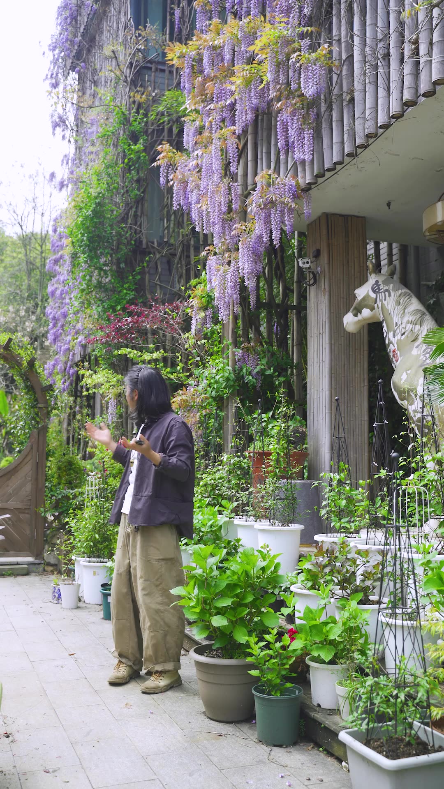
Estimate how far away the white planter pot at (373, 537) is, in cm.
392.4
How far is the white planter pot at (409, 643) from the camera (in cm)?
261.9
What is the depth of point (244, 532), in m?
4.641
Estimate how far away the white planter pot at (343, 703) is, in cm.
277.9
